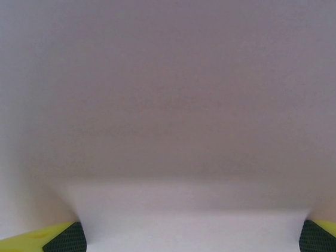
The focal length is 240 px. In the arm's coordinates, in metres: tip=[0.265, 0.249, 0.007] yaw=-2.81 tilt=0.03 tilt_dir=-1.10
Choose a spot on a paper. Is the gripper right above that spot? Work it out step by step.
Paper: at (191, 107)
Spot straight below the gripper: (192, 232)
Error right in the image ≈ 0.001 m
Error up in the image ≈ 0.052 m
Image right, in the arm's axes = (cos(yaw), sin(yaw)) = (cos(-2.81), sin(-2.81)) = (-0.946, -0.326)
Image up, in the arm's axes = (-sin(yaw), cos(yaw)) = (0.326, -0.946)
Move = error right * image right + error up * image up = 0.001 * (-0.946, -0.326) + 0.052 * (0.326, -0.946) = (0.016, -0.050) m
New position = tip + move = (0.265, 0.249) + (0.016, -0.050) = (0.281, 0.199) m
Length of the move = sqrt(0.016^2 + (-0.050)^2) = 0.052 m
Lined up (within 0.02 m)? 0.052 >= 0.02, so no
